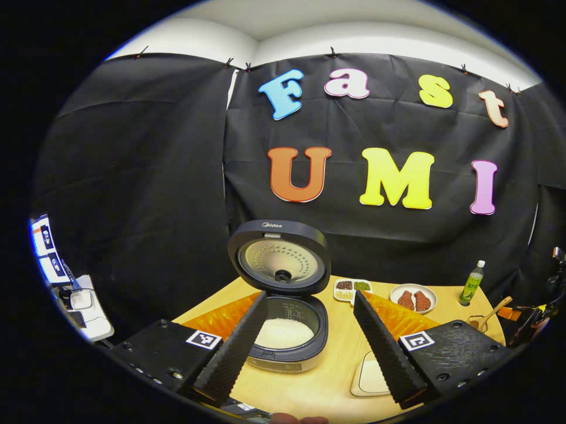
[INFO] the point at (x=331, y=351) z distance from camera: 33.7 cm
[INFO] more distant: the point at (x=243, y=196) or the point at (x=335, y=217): the point at (x=243, y=196)
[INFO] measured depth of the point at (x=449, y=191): 57.6 cm
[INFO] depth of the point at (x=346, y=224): 79.6 cm
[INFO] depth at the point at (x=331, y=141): 76.9 cm
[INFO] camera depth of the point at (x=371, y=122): 67.9 cm
